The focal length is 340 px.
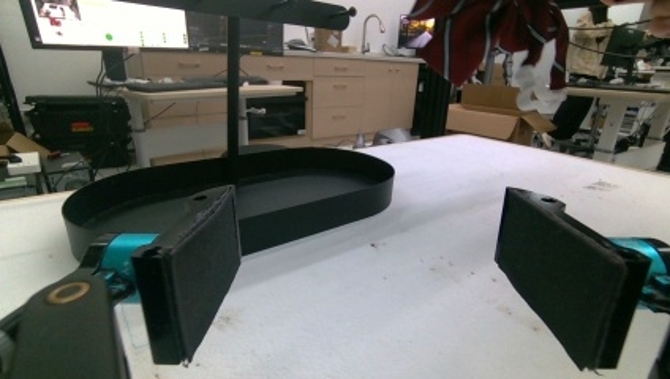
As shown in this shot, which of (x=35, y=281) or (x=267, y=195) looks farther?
(x=267, y=195)

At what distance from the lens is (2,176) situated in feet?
3.930

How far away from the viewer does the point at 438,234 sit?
30.7 cm

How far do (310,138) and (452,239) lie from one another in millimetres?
2197

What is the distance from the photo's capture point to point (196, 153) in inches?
72.39

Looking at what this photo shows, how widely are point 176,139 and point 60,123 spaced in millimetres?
1010

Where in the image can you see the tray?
[237, 196]

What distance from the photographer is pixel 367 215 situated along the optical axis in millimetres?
328

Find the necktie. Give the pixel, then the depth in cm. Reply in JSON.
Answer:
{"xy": [490, 30], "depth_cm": 30.9}

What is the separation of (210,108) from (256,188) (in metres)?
1.665

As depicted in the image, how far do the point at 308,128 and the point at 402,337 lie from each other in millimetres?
2296

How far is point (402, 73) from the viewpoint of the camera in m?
2.879

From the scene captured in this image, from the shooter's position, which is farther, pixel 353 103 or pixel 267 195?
pixel 353 103

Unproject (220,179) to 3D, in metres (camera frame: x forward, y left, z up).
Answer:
(0.383, 0.128, 0.012)

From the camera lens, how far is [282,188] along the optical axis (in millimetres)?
398

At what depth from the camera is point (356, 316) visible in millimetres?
198

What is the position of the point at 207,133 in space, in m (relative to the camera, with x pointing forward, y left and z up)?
(1.821, 0.678, 0.300)

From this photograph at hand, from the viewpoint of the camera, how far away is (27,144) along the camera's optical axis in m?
2.035

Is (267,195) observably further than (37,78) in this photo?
No
